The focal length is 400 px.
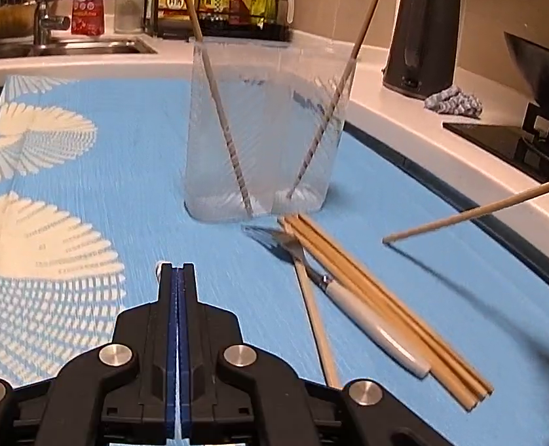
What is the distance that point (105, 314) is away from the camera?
0.783ft

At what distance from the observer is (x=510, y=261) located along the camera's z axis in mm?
378

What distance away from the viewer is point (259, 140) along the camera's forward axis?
34.2 centimetres

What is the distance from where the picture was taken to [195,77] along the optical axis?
0.973ft

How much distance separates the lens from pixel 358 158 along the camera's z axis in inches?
21.70

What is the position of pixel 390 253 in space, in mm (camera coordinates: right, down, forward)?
(107, 29, 359)

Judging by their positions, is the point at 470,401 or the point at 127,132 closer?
the point at 470,401

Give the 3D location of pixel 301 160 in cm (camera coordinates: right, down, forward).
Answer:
(2.5, -5.8, 37.2)

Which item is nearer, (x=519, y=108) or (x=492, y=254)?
(x=492, y=254)

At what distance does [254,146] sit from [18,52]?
925mm

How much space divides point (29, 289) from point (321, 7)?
1.040 meters

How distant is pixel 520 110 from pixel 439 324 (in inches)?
32.49

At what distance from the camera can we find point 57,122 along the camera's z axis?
486 millimetres

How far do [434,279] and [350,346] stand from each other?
12.3cm

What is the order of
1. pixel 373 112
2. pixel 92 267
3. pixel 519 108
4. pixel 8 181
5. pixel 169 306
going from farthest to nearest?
pixel 519 108 > pixel 373 112 > pixel 8 181 > pixel 92 267 > pixel 169 306

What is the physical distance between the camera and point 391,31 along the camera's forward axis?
1056 mm

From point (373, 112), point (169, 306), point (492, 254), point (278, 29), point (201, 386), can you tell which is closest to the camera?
point (201, 386)

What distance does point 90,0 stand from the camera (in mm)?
962

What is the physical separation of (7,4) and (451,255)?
115.7 cm

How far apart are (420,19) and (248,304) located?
65.6cm

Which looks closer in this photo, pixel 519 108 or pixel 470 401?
pixel 470 401

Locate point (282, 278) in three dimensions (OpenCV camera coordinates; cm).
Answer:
(0.7, 4.2, 30.7)

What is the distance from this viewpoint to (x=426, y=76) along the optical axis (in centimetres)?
73.1
